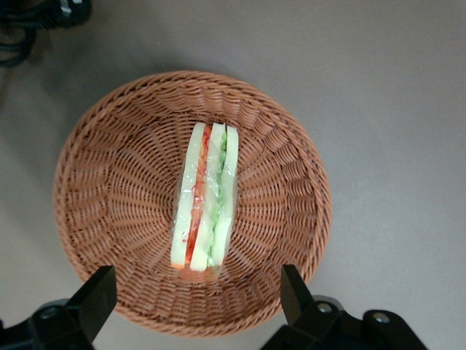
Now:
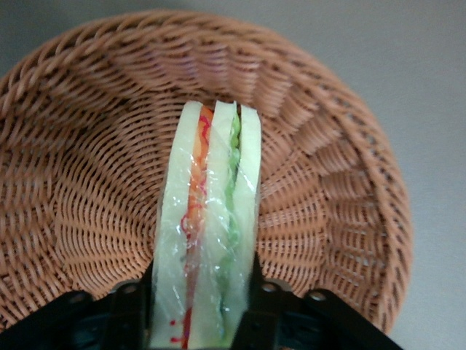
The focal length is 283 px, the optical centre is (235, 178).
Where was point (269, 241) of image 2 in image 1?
[249, 207]
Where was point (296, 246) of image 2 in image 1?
[267, 211]
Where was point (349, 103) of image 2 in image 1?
[291, 123]
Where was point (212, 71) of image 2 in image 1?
[213, 102]
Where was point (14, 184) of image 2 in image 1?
[88, 170]
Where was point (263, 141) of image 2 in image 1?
[244, 143]
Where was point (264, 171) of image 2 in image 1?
[245, 162]
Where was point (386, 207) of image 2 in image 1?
[314, 182]
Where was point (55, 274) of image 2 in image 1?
[107, 232]
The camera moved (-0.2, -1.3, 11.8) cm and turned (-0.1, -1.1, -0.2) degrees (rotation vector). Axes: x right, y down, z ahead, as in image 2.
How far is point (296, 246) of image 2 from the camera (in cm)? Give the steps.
Same point in image 1: (267, 211)
Lens distortion: small
With the camera's turn undone = (267, 211) rotated by (0.1, 1.1, 0.2) degrees = (272, 211)
Shift in y = 211 - 246 = -35 px
Pixels from centre = 211 - 178 = 33 px
Depth = (focal length × move down - pixels from centre × move ahead) / shift = (283 × (-1.3) - 33 × 11.8) / (-35) = (-367.9 - 389.4) / (-35) = -757.3 / (-35) = 21.6 cm
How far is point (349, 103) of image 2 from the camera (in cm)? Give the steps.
Same point in image 1: (291, 123)
Lens distortion: small
With the camera's turn undone = (291, 123) rotated by (0.1, 1.1, 0.2) degrees = (297, 122)
Shift in x = 297 - 349 = -52 px
Pixels from centre = 297 - 235 = 62 px
Depth = (focal length × move right - pixels from centre × move ahead) / shift = (283 × (-0.2) - 62 × 11.8) / (-52) = (-56.6 - 731.6) / (-52) = -788.2 / (-52) = 15.2 cm
